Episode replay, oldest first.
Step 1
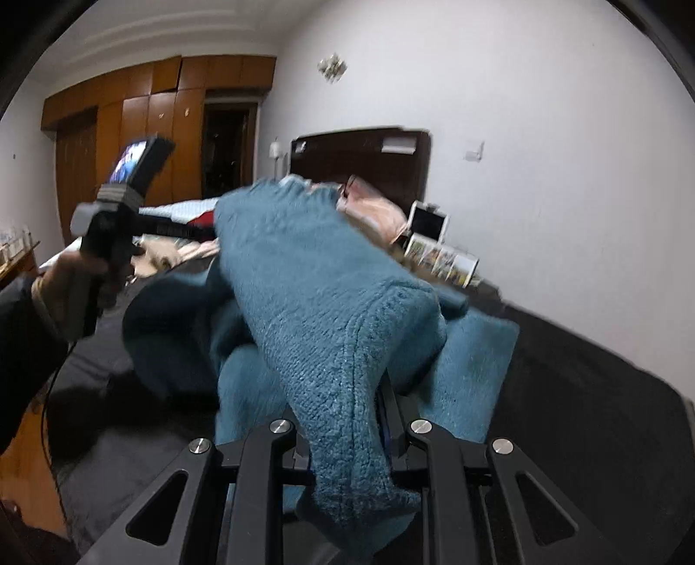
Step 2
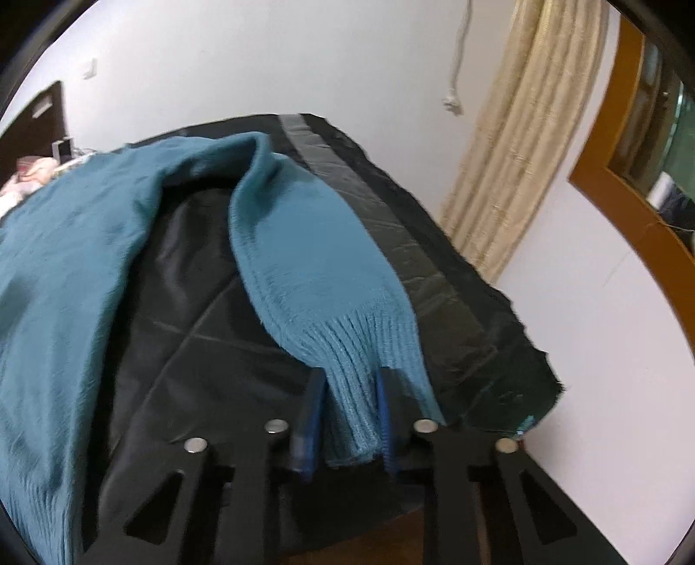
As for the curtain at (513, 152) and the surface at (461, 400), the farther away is the curtain at (513, 152).
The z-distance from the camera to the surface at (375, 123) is eighty centimetres.
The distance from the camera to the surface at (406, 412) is eight centimetres.
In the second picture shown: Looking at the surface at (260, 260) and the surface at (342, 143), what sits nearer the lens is the surface at (260, 260).
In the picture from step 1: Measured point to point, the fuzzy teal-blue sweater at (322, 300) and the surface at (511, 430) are twenty-four centimetres apart.
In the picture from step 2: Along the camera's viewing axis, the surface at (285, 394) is twelve centimetres out.
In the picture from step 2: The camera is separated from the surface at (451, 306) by seventeen centimetres.
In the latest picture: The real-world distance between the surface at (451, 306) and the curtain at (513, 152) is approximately seventy-eight centimetres.
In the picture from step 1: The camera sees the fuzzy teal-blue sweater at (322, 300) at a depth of eleven centimetres.
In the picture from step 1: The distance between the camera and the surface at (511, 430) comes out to twenty-one centimetres.
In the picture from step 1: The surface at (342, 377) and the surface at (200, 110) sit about three hundred seventy-three centimetres from each other.
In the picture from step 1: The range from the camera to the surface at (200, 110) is two hundred twenty-three centimetres.
